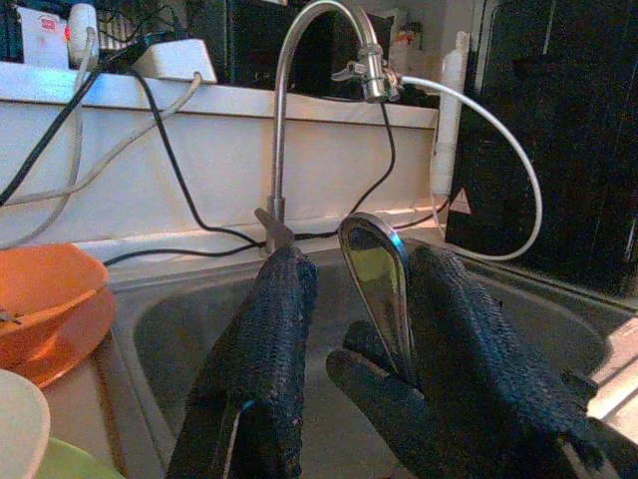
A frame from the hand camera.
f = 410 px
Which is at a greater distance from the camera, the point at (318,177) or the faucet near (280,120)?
The point at (318,177), by depth.

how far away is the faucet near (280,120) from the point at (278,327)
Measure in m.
My estimate is 0.510 m.

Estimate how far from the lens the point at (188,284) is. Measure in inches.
The depth is 19.5 in.

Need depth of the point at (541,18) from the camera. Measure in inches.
Estimated at 21.3 in.

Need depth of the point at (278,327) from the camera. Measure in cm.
Depth: 6.9 cm.

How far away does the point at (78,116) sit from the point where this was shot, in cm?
Its depth is about 44.0 cm.

